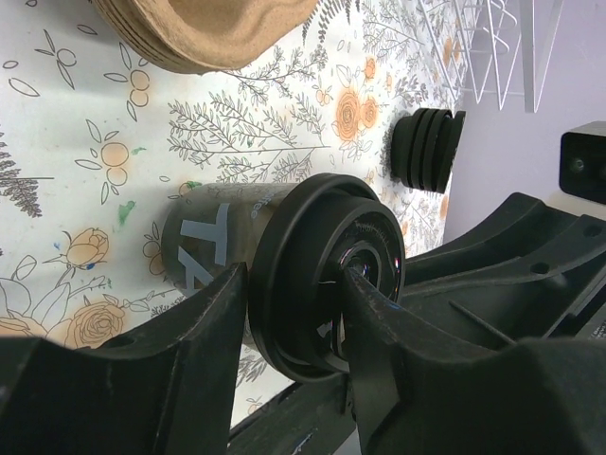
which one closer to camera, the point at x=344, y=248 or the point at x=290, y=73? Answer: The point at x=344, y=248.
the depth at the point at x=49, y=308? (in meters) Answer: Approx. 0.159 m.
Distance of the point at x=271, y=298 from the lens? (in meters) Answer: Approx. 0.131 m.
Is the point at x=72, y=314 less than 0.4 m away from where the picture was taken? Answer: Yep.
Is the point at x=357, y=244 or is the point at x=401, y=137 the farther one from the camera? Answer: The point at x=401, y=137.
